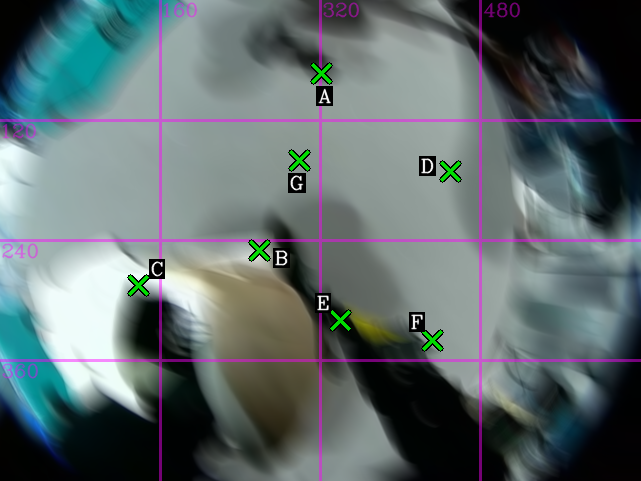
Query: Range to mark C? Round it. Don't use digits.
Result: Six centimetres.
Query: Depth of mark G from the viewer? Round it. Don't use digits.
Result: Fifteen centimetres.
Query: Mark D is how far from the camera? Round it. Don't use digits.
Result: Seventeen centimetres.
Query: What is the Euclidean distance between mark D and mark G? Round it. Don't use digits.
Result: Fourteen centimetres.
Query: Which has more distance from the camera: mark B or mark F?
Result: Mark F.
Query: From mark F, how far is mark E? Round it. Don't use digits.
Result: Ten centimetres.
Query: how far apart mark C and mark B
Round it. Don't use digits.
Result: Eight centimetres.
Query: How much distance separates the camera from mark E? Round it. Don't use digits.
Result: Fifteen centimetres.
